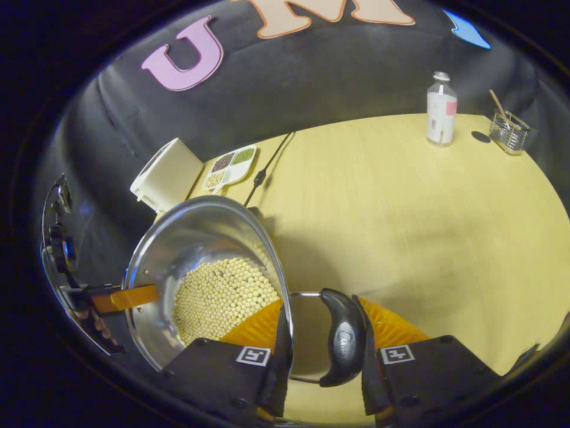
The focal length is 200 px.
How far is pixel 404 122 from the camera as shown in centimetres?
37.2

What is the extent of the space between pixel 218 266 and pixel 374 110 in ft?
1.794

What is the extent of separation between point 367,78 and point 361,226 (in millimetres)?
415

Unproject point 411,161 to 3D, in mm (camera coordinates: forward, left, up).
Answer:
(299, -239, 121)

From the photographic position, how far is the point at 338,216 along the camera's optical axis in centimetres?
30.4

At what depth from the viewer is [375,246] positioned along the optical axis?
9.73 inches

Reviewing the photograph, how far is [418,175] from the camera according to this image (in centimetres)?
27.6

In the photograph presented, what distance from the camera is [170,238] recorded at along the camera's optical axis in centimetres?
23.1

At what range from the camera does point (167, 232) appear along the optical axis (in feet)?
0.738

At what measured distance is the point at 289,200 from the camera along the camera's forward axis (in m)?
0.373

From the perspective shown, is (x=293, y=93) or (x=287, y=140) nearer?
(x=293, y=93)

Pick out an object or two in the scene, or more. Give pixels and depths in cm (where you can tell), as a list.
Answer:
- wooden table (415, 226): 23.3 cm
- small bottle (441, 110): 21.2 cm
- pot (196, 238): 23.5 cm
- glass holder (509, 134)

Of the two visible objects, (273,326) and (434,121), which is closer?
(273,326)

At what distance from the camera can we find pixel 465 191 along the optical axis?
0.213 m

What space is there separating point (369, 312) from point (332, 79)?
20.51 inches

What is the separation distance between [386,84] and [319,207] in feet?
1.327

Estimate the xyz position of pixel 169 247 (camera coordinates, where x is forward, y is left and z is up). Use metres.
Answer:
(0.237, 0.171, -0.052)

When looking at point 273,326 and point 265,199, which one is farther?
point 265,199
